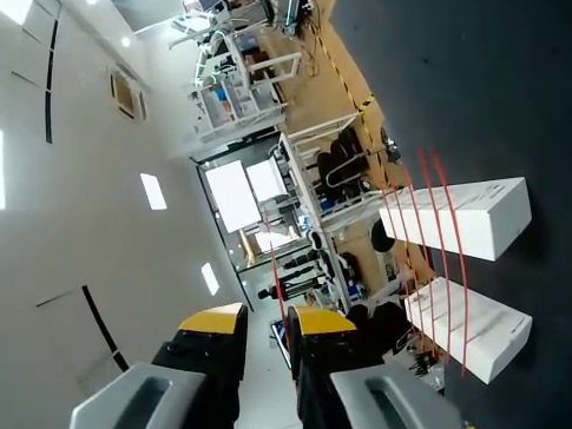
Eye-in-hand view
How far does the blocks @ <462, 219> lie from the point of view of this shot? No need to be exact.
=> 24 cm
So how far is the blocks @ <462, 219> from the spot at <157, 83>? No need to be exact.
=> 587 cm
How far does the camera sit from the spot at <99, 63>? No need to be exact.
=> 235 cm
